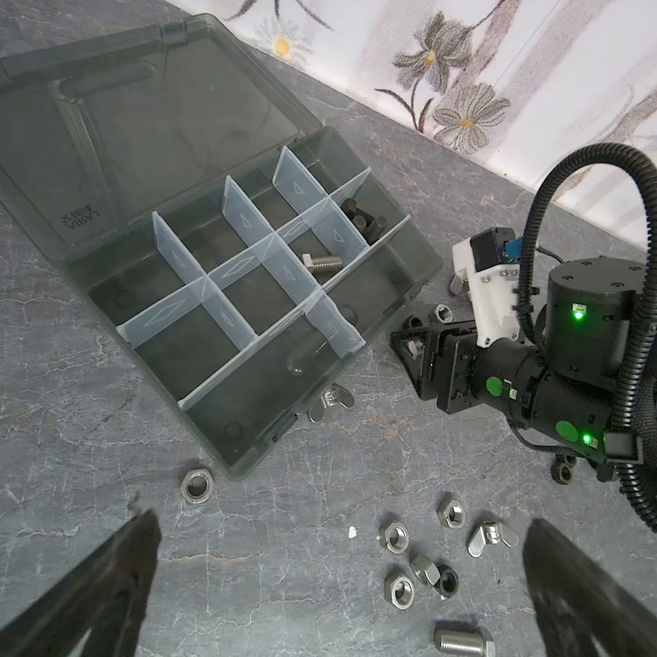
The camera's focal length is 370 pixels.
- Swiping the black nut at pixel column 559, row 471 away from the gripper: left or right, from the camera's view?
- right
- Is a rightward sweep from the image centre the one that risks meeting the black nut at pixel column 559, row 471?
- yes
